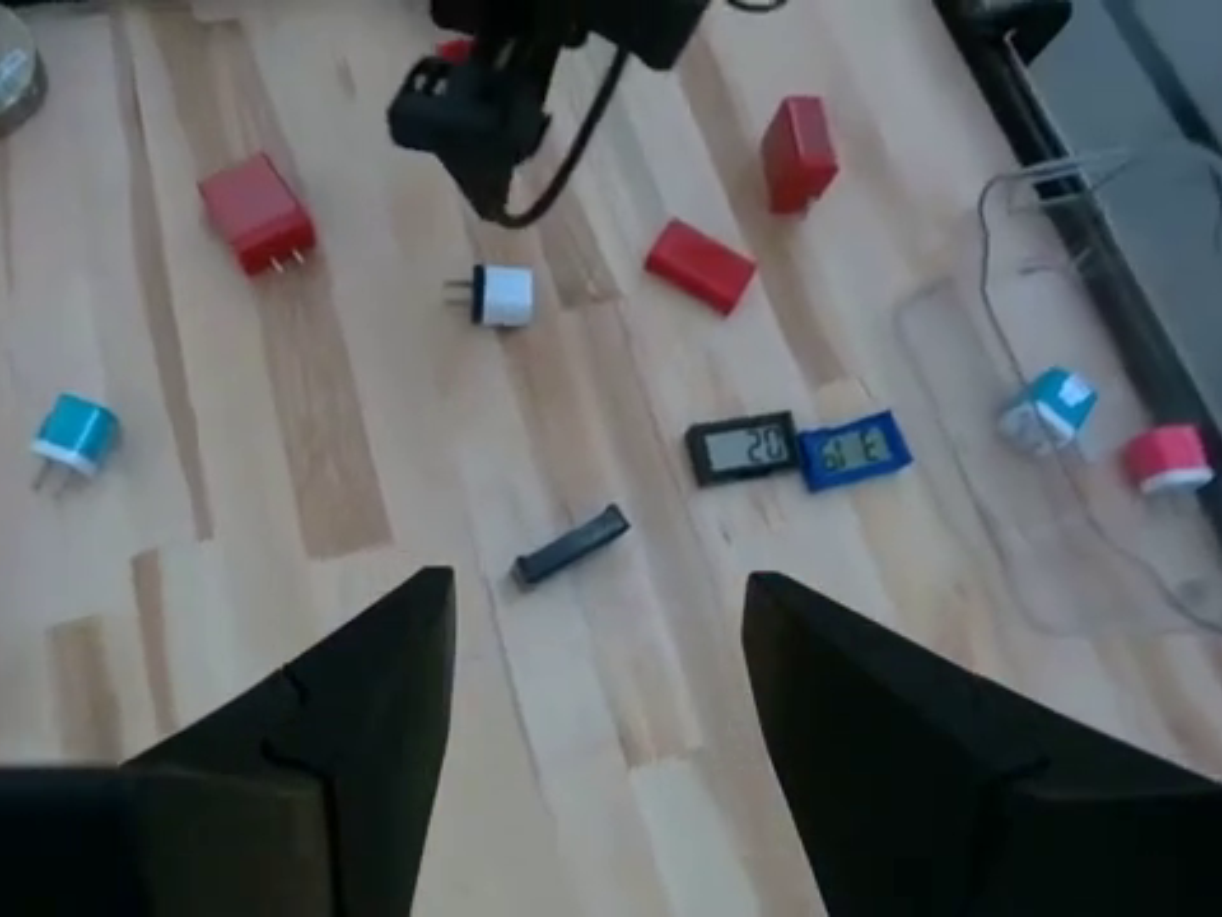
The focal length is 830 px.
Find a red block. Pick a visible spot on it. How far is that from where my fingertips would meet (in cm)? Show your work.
Where the fingertips would meet: pixel (607, 604), depth ≈ 10.9 cm
Red block: pixel (691, 258), depth ≈ 51.1 cm
Ahead = object depth - fingertip depth = 51.1 - 10.9 = 40.2 cm
Right of the fingertips ≈ 9.1 cm
Down from the fingertips ≈ -14.5 cm
Distance = sqrt(ahead^2 + right^2 + down^2) = sqrt(40.2^2 + 9.1^2 + (-14.5)^2) = 43.7 cm
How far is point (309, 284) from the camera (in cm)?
49.3
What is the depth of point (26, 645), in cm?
41.1
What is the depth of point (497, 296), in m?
0.47
